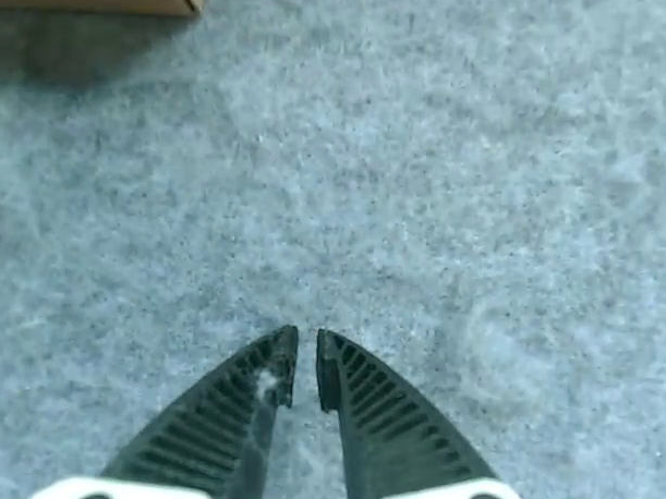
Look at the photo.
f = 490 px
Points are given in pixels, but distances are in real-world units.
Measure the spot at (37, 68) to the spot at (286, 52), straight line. Somewhere around 7.5 centimetres.
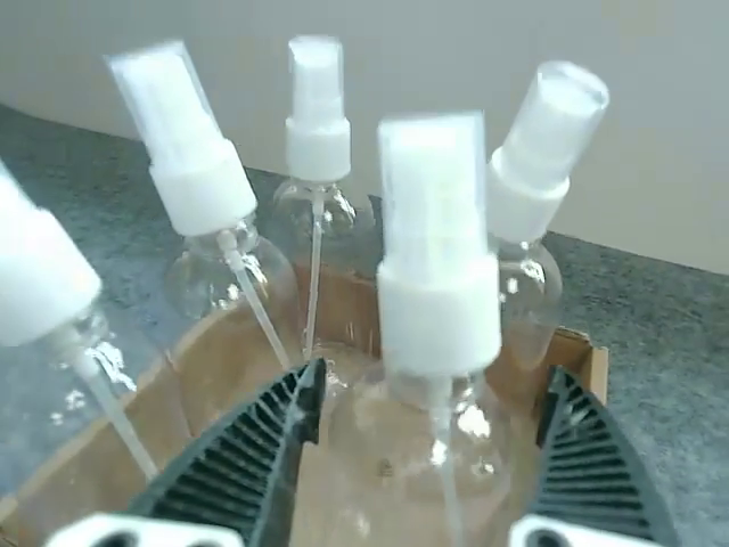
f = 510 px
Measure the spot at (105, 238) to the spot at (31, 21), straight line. Somewhere around 27.7 centimetres.
